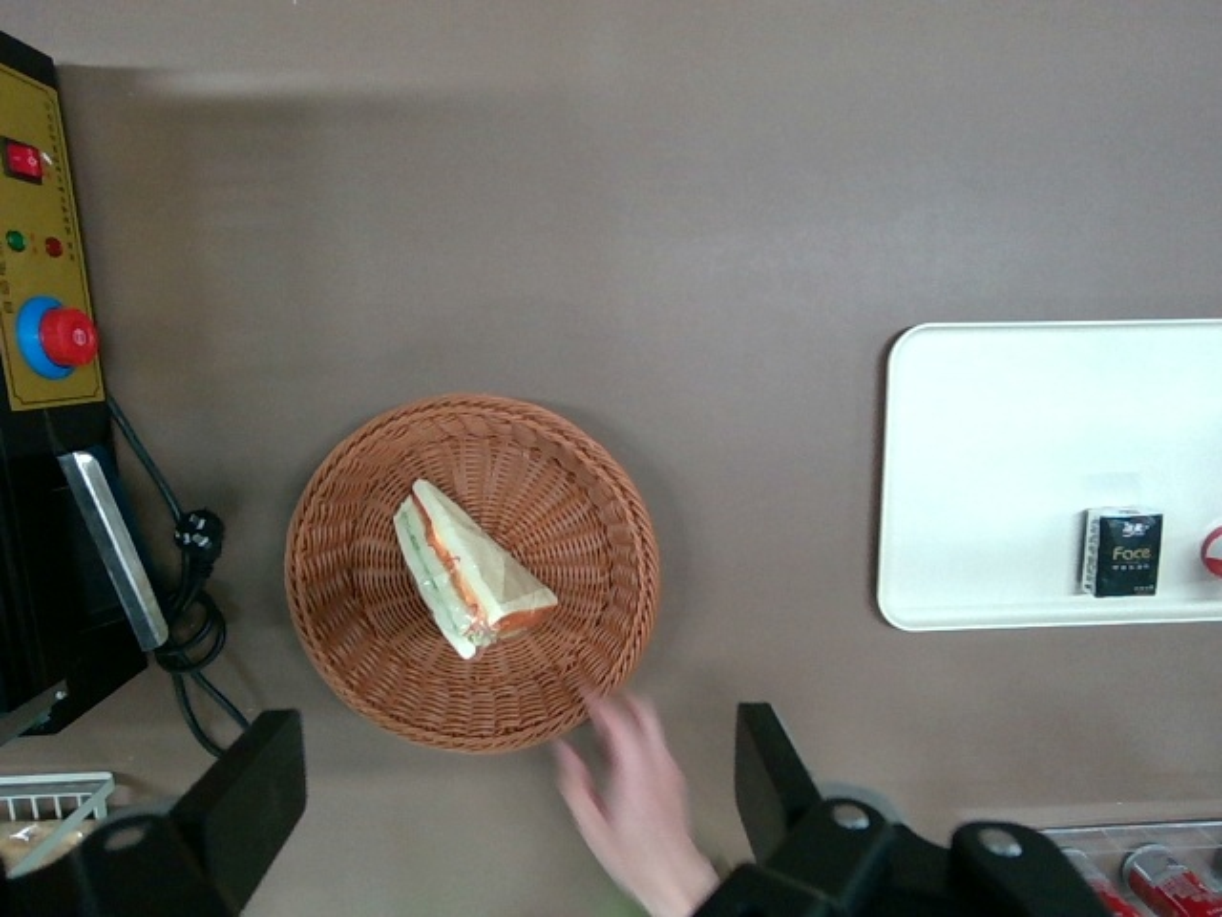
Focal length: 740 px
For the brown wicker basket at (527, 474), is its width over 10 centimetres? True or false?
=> True
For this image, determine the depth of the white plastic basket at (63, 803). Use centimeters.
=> 65.3 centimetres
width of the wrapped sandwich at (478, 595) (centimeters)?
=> 6.6 centimetres
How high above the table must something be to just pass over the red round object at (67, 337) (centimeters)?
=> 7.8 centimetres
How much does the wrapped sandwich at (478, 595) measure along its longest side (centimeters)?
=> 13.6 centimetres
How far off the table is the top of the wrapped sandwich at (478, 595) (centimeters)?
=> 12.8 centimetres
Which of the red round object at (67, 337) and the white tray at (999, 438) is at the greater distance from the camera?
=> The white tray
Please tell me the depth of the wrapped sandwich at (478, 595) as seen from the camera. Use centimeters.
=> 52.0 centimetres
